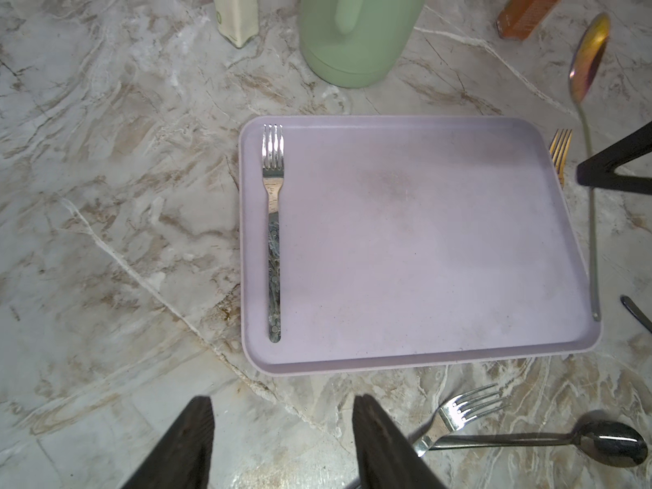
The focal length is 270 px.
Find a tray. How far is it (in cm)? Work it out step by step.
Pixel: (428, 253)
Endpoints: (241, 247), (575, 239)
Size in the image = sqrt((575 - 241)**2 + (247 - 239)**2) = 334 px
True size ~ 39.0 cm
Depth = focal length * true size / size in the image = 270 * 39.0 / 334 = 31.5 cm
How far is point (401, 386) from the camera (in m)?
0.270
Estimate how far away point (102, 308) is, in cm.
26.5
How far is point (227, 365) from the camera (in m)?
0.262
